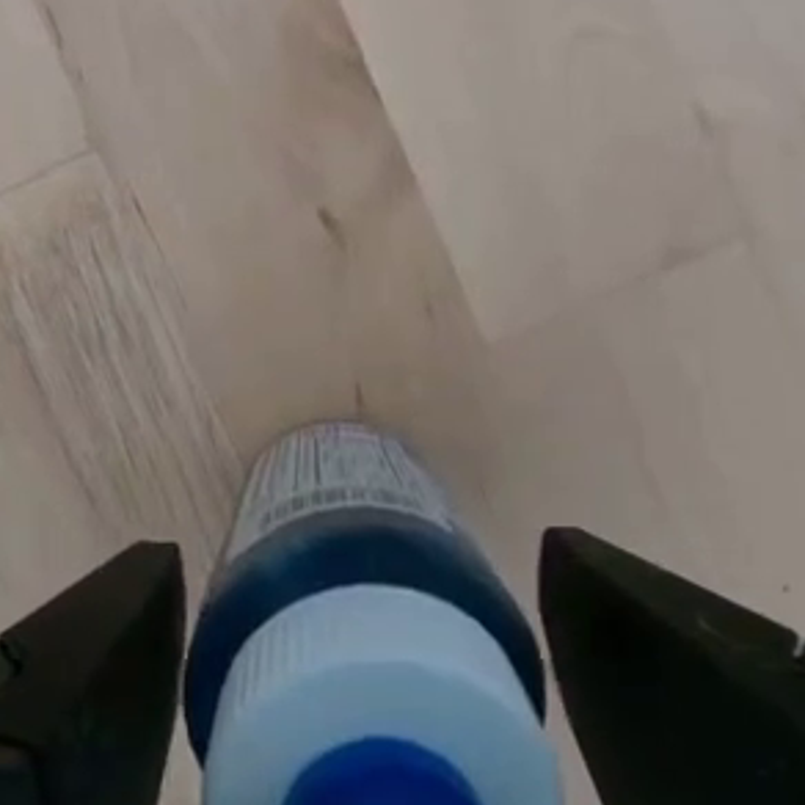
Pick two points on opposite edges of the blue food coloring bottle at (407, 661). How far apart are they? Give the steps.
Physical size ≈ 3.3 cm
Edges: (188, 661), (541, 661)
Size in pixels = 541 − 188 = 353 px
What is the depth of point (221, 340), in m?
0.16
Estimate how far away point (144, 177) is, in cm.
15.8
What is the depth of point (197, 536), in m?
0.17
